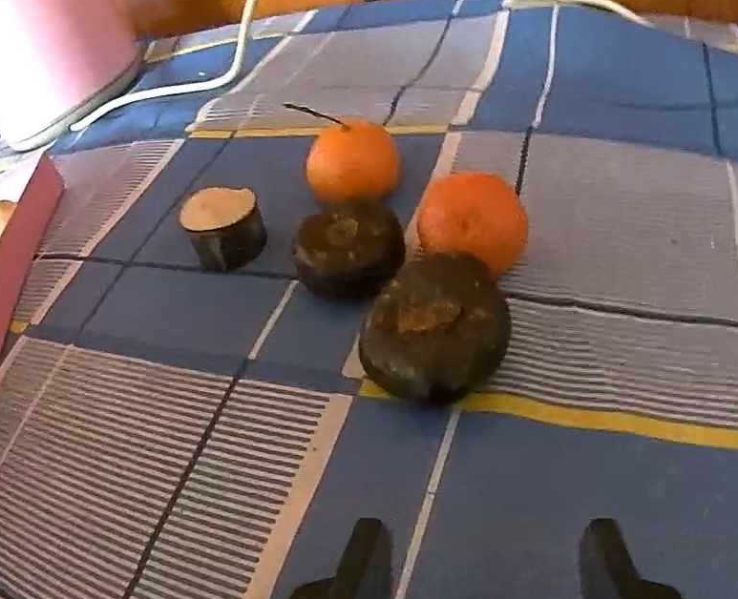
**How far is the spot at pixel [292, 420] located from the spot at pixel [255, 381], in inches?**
0.9 in.

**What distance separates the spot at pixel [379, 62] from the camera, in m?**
0.359 m.

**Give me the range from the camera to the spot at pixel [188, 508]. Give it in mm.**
165 mm.

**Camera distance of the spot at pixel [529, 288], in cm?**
20.1 cm.

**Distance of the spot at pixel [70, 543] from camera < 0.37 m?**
Yes.

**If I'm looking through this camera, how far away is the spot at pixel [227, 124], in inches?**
13.4 in.

